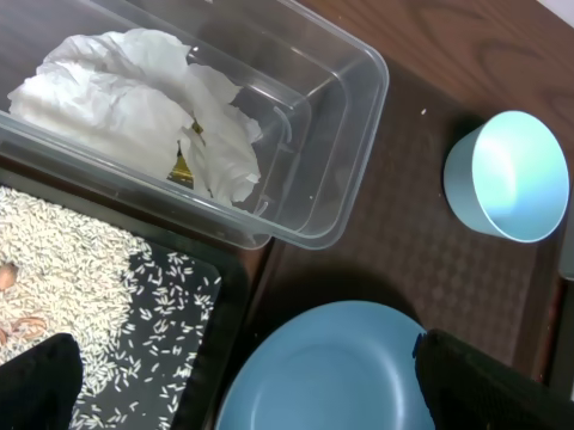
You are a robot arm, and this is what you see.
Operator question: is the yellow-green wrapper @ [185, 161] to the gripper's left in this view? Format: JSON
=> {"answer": true}
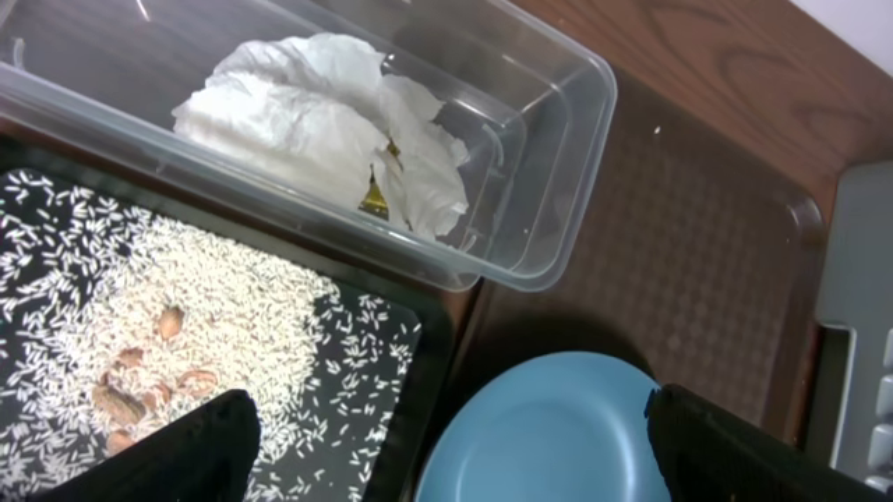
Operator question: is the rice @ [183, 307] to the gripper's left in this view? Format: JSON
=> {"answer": true}
